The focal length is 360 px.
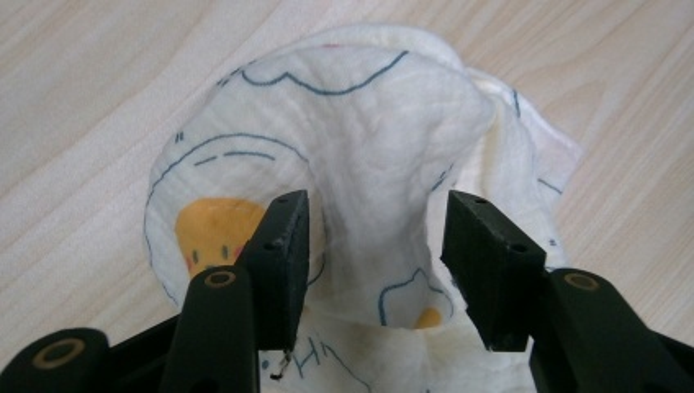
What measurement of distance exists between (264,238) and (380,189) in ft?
0.110

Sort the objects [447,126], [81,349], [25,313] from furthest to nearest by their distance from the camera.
[25,313] → [447,126] → [81,349]

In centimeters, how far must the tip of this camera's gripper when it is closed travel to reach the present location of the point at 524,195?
5.3

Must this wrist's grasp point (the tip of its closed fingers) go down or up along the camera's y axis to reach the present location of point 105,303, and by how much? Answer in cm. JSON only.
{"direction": "down", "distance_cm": 3.3}

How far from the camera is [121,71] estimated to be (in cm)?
13.4

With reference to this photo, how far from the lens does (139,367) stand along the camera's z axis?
60mm

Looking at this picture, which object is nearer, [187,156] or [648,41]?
[187,156]

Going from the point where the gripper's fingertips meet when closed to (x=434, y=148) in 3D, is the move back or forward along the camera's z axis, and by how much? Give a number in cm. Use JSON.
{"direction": "back", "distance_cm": 2.7}

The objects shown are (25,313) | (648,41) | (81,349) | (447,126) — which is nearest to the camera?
(81,349)

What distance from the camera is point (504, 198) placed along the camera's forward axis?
0.391ft

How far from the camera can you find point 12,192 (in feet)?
0.427

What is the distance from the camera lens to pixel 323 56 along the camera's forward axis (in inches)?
3.53

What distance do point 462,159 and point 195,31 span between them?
0.111m

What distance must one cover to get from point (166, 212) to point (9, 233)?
7.4 cm

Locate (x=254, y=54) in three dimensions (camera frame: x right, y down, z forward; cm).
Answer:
(-3.6, -5.6, 13.9)

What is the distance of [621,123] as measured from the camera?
15.7 cm

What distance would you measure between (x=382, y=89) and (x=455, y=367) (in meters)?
0.078

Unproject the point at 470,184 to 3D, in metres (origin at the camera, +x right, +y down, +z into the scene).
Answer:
(0.040, -0.004, 0.115)

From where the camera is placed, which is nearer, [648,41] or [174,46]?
[174,46]

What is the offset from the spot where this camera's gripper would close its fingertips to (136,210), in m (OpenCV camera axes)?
(-0.090, -0.002, 0.021)

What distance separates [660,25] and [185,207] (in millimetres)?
212

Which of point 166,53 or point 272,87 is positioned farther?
point 166,53

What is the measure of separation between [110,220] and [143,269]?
22 mm

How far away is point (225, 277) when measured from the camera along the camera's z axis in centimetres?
6.8

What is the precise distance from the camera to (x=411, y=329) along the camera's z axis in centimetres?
9.8

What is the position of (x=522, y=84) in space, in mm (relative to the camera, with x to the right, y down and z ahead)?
(75, -48, 152)

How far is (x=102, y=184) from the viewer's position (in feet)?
0.438
